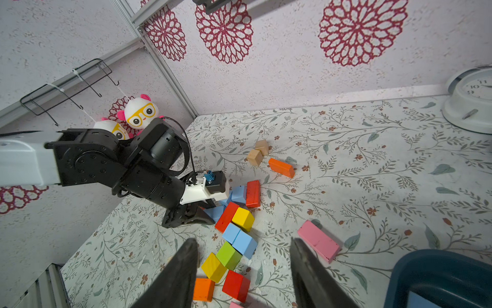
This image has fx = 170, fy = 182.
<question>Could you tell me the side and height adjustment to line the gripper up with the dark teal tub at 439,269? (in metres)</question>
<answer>0.215m to the right / 0.107m down</answer>
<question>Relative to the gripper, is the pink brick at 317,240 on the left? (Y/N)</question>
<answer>N</answer>
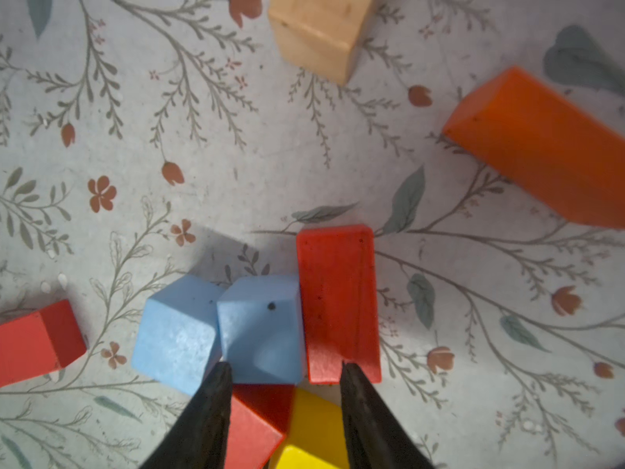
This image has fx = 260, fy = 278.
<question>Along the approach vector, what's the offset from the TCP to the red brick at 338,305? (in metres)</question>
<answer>0.017m</answer>
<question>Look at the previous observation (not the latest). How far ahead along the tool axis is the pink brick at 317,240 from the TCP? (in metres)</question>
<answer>0.126m</answer>
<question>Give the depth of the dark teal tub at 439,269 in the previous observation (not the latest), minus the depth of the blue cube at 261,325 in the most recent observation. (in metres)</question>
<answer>0.096m</answer>
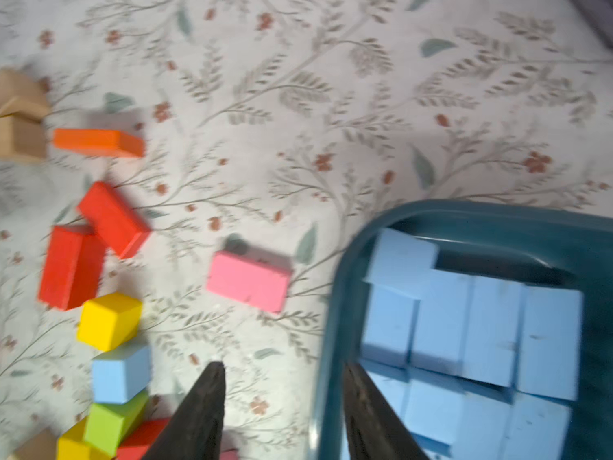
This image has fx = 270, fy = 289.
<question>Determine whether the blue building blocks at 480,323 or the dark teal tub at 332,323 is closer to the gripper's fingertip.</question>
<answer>the dark teal tub</answer>
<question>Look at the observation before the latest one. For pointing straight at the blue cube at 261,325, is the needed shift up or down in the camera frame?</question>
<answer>up</answer>
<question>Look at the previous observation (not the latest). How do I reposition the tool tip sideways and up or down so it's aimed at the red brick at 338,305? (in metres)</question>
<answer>0.020m to the right / 0.017m up</answer>
